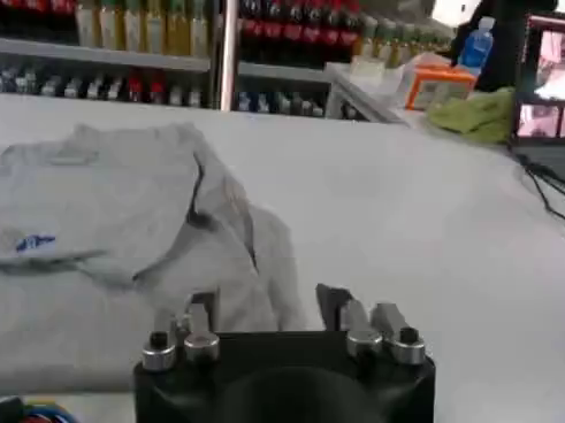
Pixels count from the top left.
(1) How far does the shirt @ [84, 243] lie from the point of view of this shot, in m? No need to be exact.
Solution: 0.32 m.
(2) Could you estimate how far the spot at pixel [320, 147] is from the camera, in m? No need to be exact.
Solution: 0.61 m.
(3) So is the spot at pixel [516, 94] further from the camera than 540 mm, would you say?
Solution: Yes.
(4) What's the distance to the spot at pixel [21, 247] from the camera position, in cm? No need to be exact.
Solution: 30 cm.
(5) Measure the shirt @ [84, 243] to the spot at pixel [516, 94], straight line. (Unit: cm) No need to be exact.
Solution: 76 cm.
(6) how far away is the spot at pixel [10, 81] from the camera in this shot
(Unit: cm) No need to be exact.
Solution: 124 cm.
